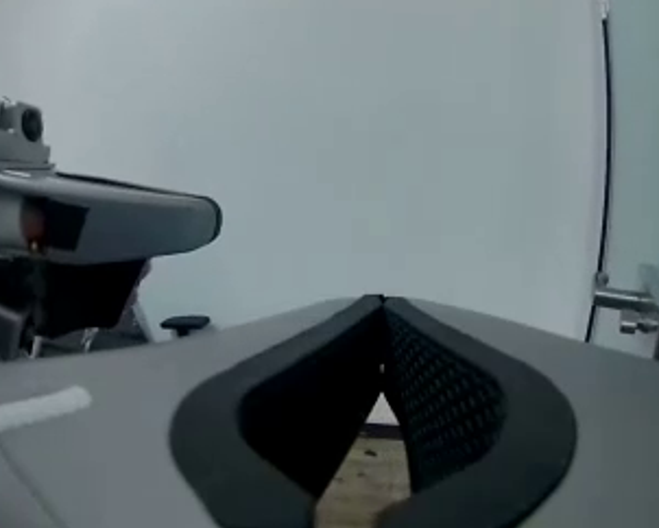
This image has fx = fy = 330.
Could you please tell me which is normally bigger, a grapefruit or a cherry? A grapefruit
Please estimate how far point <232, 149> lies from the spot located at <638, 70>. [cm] 133.3 centimeters
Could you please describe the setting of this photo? Indoors, in a room with a plain pale wall
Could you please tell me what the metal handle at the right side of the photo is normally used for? It is normally gripped to open or close something, such as a door.
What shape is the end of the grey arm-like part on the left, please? Rounded
